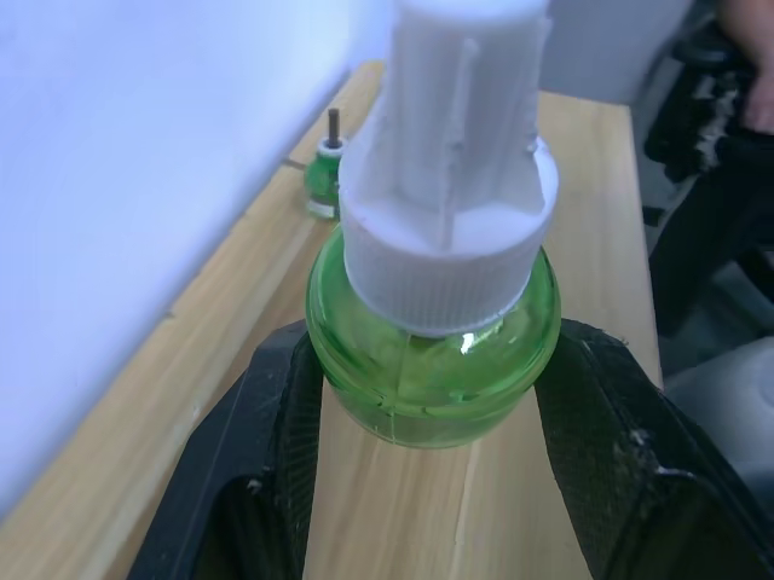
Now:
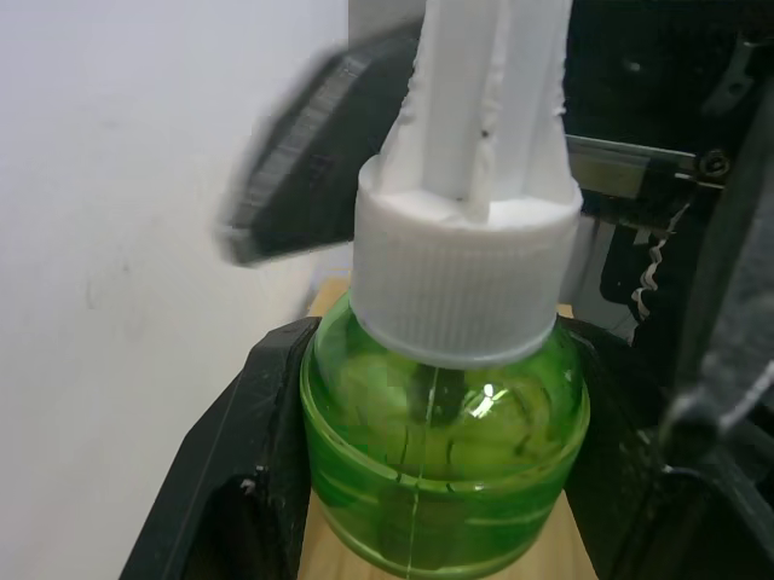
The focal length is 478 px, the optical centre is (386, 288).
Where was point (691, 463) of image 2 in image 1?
on the gripper
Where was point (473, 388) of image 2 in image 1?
moved
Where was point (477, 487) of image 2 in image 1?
moved
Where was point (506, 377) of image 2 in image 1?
moved
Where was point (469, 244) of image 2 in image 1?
moved
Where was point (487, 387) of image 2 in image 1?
moved
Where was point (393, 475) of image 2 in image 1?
moved
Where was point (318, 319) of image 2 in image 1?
moved
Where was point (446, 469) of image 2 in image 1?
moved
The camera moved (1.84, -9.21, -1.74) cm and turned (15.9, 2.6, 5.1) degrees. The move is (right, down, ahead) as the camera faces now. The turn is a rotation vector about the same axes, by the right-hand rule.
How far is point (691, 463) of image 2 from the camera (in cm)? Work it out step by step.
Match in image 1: it moves with the camera, so can't triangulate
Depth ≈ 5.6 cm
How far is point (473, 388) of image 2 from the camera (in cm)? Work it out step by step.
Match in image 1: it moved, so can't triangulate
Depth ≈ 6.1 cm
